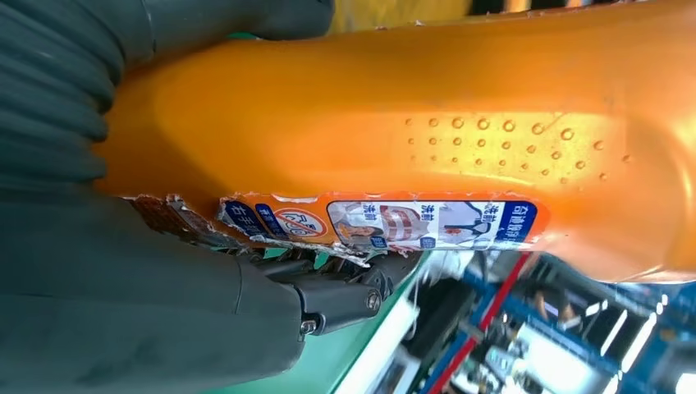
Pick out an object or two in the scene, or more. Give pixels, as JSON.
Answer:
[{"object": "torn label strip", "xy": [386, 224]}]

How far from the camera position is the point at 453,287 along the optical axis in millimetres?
878

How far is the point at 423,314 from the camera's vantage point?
2.831ft
